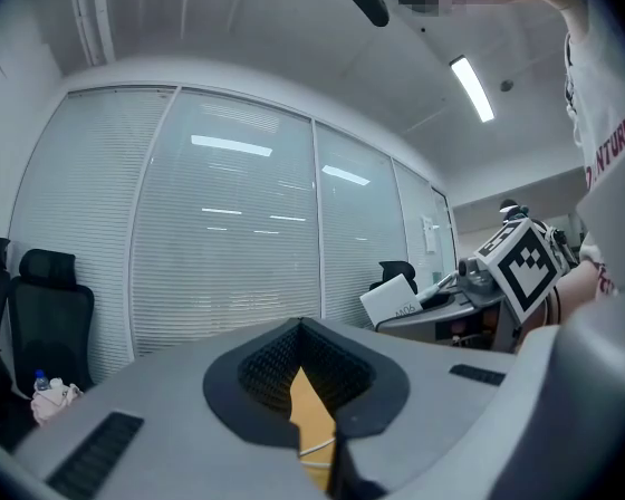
Input: Give me the range from the camera to the spot at pixel 210,147. Report lengths in meters. Roughly is fine.
Output: 0.8
Input: Give me the range from the camera to the spot at pixel 432,189. Report lengths in meters. Roughly is fine.
Output: 2.4
Input: Give me the range from the camera to the spot at pixel 303,118. Report lengths in meters. Roughly is fine.
Output: 1.2
Input: Give me the range from the camera to the spot at pixel 407,132. Report lengths in meters. Roughly is fine.
Output: 2.2
Input: Give me the range from the camera to the spot at pixel 383,200. Report lengths in meters. Roughly is fine.
Output: 1.5
Input: Give me the range from the camera to the spot at pixel 349,140. Report lengths in meters. Roughly is fine.
Output: 1.4
Input: How far away from the viewer does the spot at pixel 422,181 sit in meters? Roughly is fine.
Output: 2.2
